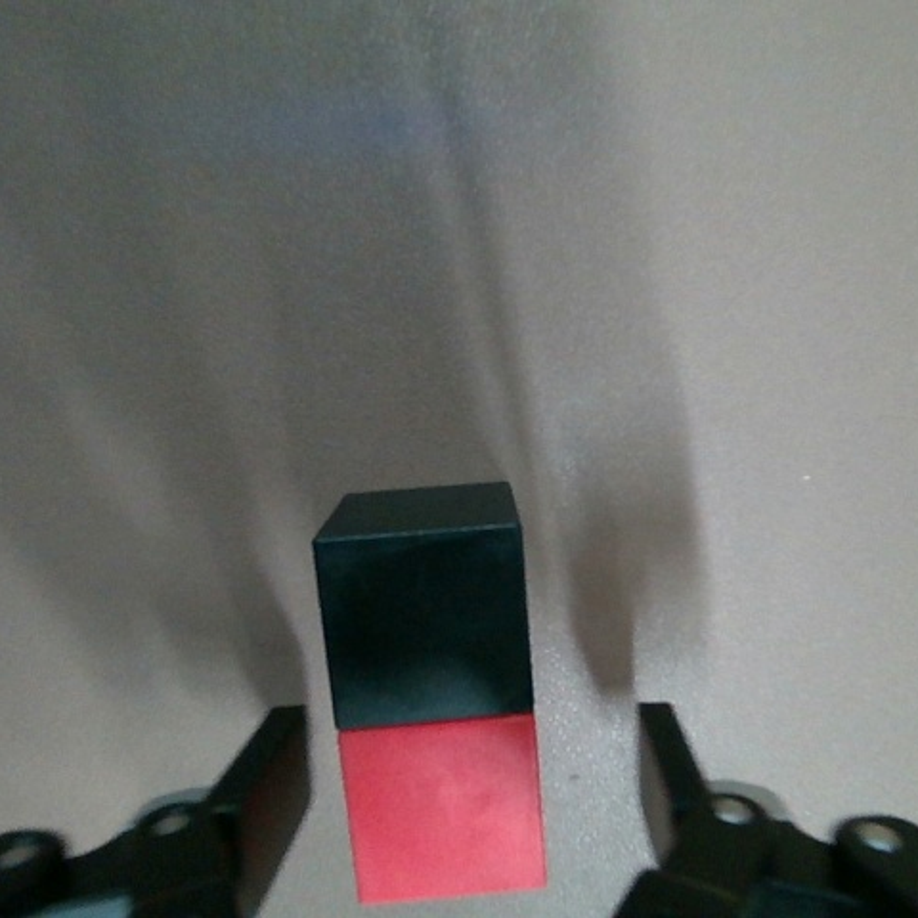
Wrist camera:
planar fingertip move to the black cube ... 0.5 centimeters to the left, then 4.8 centimeters up
